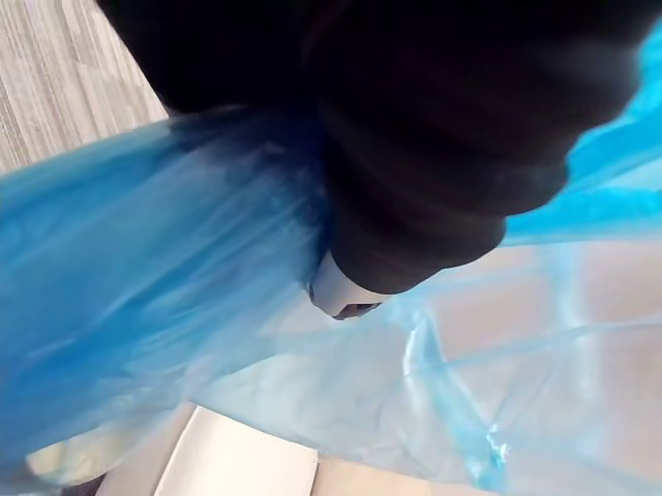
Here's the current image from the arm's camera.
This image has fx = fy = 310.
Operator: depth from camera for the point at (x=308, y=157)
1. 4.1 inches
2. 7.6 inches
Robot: 1. 4.1 inches
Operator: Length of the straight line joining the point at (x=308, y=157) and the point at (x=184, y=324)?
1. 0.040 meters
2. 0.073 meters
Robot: 2. 0.073 meters
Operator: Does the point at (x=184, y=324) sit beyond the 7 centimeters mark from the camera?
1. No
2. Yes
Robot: 2. Yes
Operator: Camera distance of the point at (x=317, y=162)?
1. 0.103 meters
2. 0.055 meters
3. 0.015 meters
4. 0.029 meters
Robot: 1. 0.103 meters
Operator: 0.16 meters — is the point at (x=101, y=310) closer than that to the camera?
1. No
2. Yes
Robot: 2. Yes
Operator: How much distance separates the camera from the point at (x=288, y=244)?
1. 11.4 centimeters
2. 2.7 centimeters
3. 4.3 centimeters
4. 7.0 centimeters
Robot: 1. 11.4 centimeters
